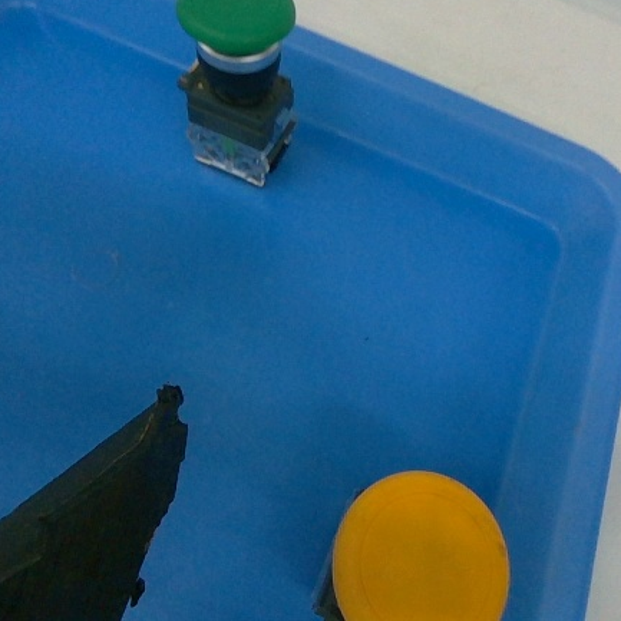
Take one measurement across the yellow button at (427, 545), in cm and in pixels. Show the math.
Actual span ≈ 3.7 cm
Opposite edges: (333, 545), (506, 545)
Span in pixels = 506 − 333 = 173 px
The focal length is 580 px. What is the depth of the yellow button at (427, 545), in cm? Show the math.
Depth = focal length × actual span / span in pixels = 580 × 3.7 / 173 = 12.4 cm
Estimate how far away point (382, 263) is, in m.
0.237
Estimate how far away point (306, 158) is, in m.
0.253
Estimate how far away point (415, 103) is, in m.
0.244
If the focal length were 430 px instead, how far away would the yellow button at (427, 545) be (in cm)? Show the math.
Depth = focal length × actual span / span in pixels = 430 × 3.7 / 173 = 9.2 cm
